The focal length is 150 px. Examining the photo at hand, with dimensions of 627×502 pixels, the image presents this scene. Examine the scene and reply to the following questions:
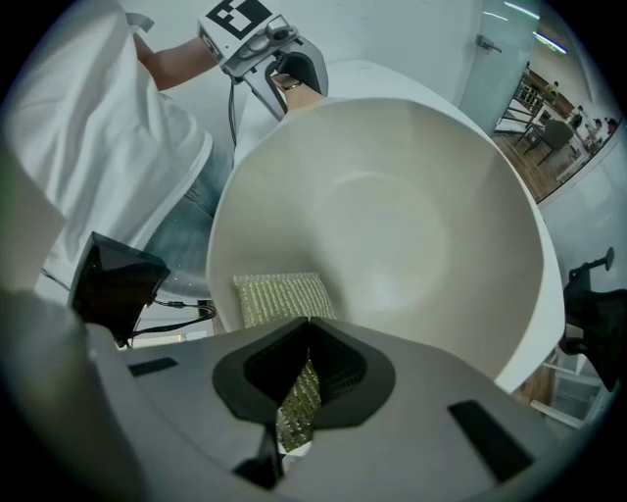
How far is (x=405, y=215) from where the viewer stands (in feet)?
0.565

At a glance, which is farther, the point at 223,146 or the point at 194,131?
the point at 223,146

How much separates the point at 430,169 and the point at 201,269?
399 mm

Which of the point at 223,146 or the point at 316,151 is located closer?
the point at 316,151

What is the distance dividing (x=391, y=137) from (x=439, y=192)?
97 mm

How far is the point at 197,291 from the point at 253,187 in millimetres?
257

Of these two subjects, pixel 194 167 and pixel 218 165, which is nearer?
pixel 194 167

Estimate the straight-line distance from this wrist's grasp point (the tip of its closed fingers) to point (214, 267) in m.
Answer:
0.082

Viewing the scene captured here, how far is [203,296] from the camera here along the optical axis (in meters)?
0.275

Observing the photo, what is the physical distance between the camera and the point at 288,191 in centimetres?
17.7

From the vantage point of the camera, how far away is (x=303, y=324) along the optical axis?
0.320ft

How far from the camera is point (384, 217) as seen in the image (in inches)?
6.99

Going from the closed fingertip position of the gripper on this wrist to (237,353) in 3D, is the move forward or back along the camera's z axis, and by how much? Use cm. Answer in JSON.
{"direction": "back", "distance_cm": 5.0}

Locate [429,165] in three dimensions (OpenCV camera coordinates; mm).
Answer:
(155, -106, 150)

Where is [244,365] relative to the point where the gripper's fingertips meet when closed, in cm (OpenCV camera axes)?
(-2.2, -0.2, -5.7)

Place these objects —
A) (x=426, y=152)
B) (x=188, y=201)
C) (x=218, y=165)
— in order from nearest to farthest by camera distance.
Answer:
1. (x=426, y=152)
2. (x=188, y=201)
3. (x=218, y=165)

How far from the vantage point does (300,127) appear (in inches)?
5.88

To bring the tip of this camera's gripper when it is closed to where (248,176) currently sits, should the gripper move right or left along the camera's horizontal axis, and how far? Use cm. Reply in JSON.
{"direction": "left", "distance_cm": 6.1}

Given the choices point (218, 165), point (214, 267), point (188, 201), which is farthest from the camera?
point (218, 165)

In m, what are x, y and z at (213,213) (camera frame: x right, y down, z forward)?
(-0.189, -0.062, 0.247)

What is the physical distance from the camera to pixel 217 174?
0.235m

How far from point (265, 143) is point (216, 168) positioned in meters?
0.163

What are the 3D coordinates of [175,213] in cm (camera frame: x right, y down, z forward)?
(-20.0, -4.8, 16.8)

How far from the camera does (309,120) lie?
147 mm

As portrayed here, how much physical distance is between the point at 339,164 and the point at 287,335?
204mm

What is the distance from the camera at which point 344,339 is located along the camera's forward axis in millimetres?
72

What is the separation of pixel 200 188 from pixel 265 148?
0.150 metres
